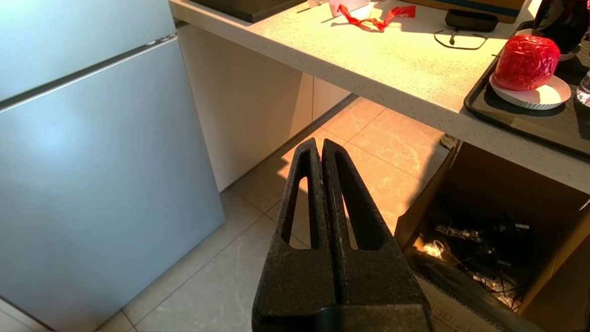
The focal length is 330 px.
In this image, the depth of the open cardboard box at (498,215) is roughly 1.21 m.
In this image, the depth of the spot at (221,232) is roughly 1.30 m.
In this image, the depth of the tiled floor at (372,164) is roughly 1.56 m.
